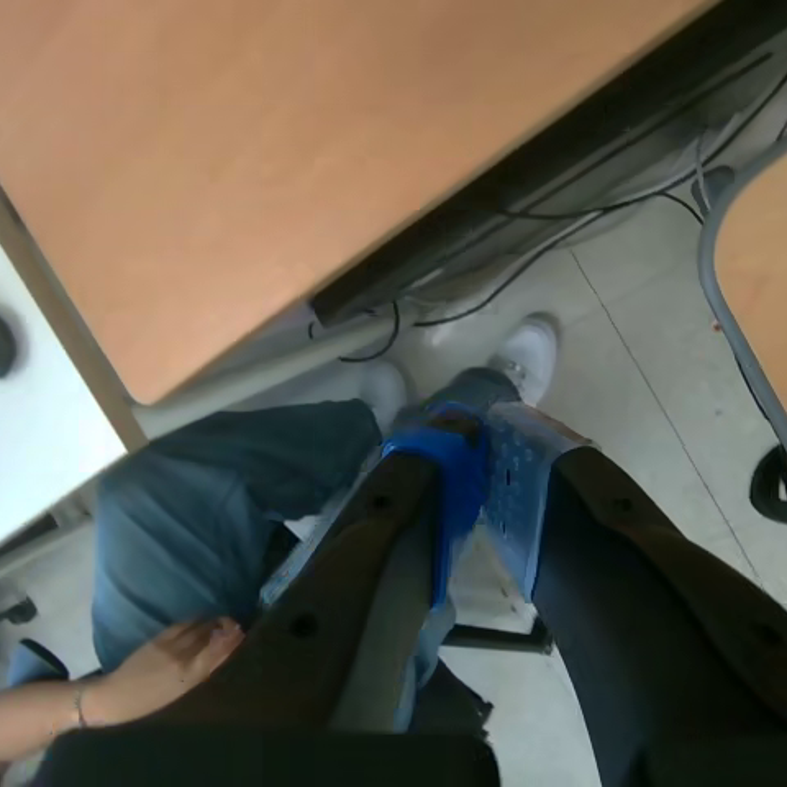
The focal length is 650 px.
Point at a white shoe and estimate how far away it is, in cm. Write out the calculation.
Pixel: (527, 356)
Endpoints: (510, 335), (552, 377)
Size in the image = sqrt((552 - 510)^2 + (377 - 335)^2) = 59 px
Physical size ≈ 10.3 cm
Depth = focal length * physical size / size in the image = 650 * 10.3 / 59 = 113.5 cm
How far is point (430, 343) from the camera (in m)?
1.24
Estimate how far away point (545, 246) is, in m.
1.09
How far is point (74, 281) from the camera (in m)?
0.54
